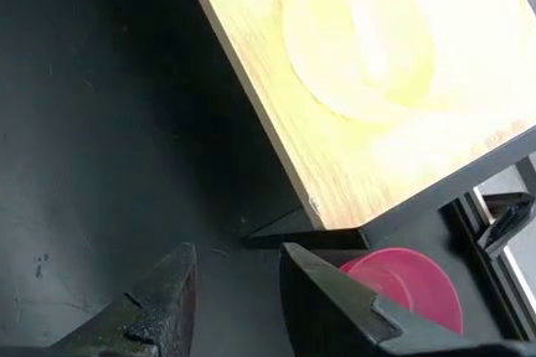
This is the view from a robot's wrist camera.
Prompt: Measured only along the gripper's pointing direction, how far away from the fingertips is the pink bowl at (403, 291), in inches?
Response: around 8.9 in

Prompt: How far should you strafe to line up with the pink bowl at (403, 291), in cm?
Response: 16.9 cm right

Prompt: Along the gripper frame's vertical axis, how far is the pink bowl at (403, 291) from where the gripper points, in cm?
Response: 15.7 cm down

